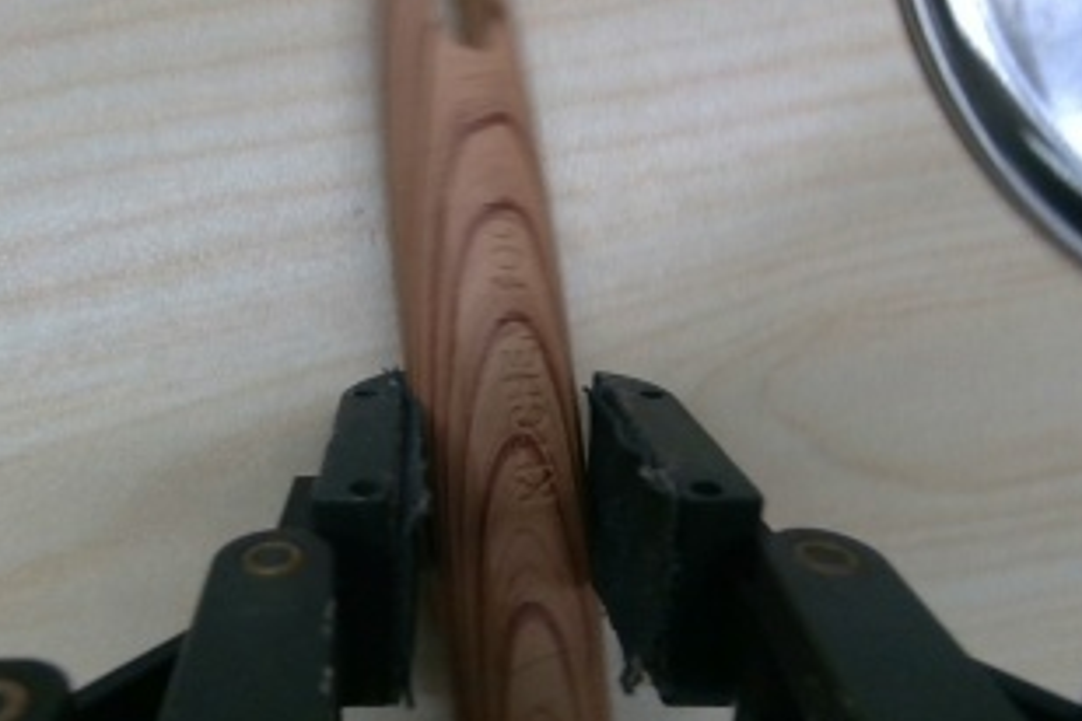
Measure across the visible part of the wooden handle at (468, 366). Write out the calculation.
Physical span ≈ 2.0 cm
Edges: (411, 374), (567, 354)
Span in the image = √((567 - 411)² + (374 - 354)²) = 157 px
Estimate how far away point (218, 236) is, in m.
0.115
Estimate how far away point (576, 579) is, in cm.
9.3
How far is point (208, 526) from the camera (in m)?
0.115
